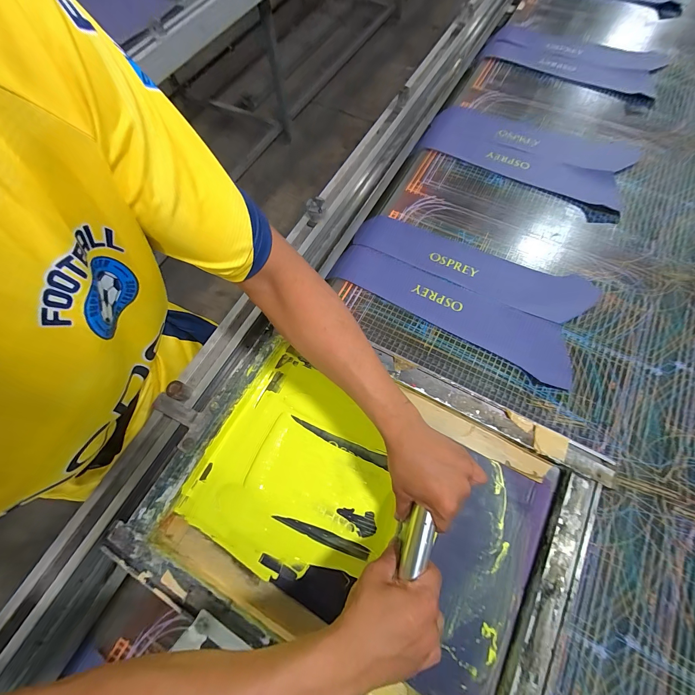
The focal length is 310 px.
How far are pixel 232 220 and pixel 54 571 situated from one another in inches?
21.46

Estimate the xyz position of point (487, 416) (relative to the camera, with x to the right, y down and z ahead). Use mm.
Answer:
(204, 101, 445)

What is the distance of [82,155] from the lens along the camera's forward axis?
16.5cm

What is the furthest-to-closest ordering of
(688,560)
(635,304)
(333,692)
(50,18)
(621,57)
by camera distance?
(621,57) → (635,304) → (688,560) → (333,692) → (50,18)

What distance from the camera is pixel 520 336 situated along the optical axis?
515 millimetres

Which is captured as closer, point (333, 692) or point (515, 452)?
point (333, 692)

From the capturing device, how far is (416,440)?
0.320 meters

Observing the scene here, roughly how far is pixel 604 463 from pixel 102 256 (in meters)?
0.601

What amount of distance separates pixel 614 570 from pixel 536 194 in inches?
25.96

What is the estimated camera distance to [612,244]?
58.4cm

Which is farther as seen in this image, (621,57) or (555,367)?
(621,57)

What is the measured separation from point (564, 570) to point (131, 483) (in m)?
0.586

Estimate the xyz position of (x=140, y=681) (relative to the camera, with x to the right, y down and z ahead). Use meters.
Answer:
(-0.143, 0.231, 0.212)

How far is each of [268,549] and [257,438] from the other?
0.491 ft

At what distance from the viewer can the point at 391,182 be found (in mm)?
686

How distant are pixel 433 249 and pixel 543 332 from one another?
0.246 metres

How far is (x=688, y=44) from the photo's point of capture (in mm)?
831

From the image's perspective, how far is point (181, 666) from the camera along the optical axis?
22.4 cm

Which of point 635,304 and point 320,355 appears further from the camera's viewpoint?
point 635,304

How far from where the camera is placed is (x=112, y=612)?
40.5 cm

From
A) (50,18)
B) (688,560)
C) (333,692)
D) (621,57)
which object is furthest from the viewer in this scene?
(621,57)

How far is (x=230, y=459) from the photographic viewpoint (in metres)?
0.463

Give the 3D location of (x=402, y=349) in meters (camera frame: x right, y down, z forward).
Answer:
(0.093, 0.003, 0.520)
